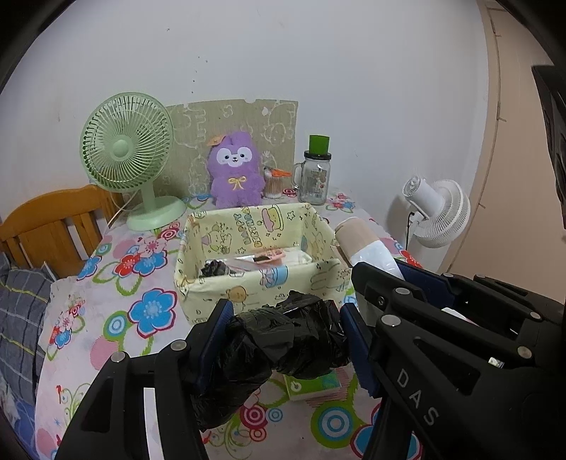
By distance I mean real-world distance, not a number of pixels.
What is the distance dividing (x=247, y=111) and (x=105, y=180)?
416mm

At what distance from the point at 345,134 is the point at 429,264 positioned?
40.82 inches

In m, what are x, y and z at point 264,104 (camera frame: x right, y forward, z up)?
(-0.060, 0.525, 0.410)

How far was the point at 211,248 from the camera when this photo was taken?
34.3cm

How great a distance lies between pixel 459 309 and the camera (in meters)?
0.089

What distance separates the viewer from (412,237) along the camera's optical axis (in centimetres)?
76.8

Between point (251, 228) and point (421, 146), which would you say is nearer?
point (251, 228)

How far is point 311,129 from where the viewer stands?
1.974ft

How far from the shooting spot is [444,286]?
93mm

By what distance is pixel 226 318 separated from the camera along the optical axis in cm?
9.4

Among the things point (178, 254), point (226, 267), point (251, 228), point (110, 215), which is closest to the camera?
point (178, 254)

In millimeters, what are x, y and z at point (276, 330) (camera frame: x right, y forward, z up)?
(-3, 85, -34)

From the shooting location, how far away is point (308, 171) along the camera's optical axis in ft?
1.780

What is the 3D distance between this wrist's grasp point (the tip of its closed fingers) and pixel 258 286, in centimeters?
8.7

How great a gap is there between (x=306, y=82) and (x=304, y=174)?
30.1 centimetres

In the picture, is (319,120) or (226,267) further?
(319,120)

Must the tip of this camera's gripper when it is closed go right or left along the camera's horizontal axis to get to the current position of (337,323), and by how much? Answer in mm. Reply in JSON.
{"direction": "right", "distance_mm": 25}

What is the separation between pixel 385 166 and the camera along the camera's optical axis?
0.734 metres

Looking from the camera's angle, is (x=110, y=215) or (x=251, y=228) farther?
(x=110, y=215)

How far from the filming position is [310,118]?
0.579 meters

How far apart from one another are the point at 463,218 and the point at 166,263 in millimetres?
885

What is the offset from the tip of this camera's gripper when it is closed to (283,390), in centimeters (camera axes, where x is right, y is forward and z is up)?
(-0.2, 7.0, -12.1)

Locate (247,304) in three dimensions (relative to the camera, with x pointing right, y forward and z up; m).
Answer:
(-0.041, 0.225, -0.060)

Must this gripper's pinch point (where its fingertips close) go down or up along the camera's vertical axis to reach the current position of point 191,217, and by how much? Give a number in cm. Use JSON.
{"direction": "up", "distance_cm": 7.9}

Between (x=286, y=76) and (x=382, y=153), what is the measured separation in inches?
17.40

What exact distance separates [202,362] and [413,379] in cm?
6.5

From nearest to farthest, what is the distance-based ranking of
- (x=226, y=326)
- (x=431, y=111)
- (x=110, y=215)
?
(x=226, y=326), (x=110, y=215), (x=431, y=111)
